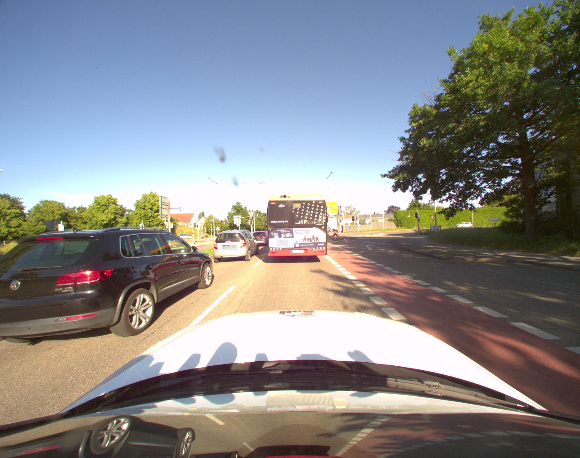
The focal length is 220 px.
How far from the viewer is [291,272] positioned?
8.40 metres

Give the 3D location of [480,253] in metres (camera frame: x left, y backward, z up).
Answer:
(-8.93, -10.39, -1.19)

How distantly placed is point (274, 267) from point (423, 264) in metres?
6.11

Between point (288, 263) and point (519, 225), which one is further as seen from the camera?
point (519, 225)

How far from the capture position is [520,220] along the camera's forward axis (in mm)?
13782

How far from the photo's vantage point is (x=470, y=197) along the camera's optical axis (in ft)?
53.0

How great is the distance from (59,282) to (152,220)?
62837mm

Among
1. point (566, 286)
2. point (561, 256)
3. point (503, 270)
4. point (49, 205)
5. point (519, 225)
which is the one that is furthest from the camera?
point (49, 205)

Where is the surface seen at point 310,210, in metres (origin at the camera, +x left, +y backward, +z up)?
(-0.71, -9.17, 0.72)

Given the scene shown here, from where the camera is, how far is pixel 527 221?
37.5ft

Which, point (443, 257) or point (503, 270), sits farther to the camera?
point (443, 257)

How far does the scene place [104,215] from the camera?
175 ft

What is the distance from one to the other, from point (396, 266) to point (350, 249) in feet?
22.7

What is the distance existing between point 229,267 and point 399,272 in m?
6.49

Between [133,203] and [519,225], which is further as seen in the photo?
[133,203]

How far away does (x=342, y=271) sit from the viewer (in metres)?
7.60

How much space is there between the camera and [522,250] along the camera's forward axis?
10.4 metres

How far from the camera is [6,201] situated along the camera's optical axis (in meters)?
54.8

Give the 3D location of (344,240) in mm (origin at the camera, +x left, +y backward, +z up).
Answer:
(-5662, -24610, -1421)

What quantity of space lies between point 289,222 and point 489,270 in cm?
734

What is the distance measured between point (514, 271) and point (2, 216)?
300 ft

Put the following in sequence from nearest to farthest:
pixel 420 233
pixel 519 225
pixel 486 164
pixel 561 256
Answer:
pixel 561 256, pixel 486 164, pixel 519 225, pixel 420 233

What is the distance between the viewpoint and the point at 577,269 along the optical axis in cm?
667
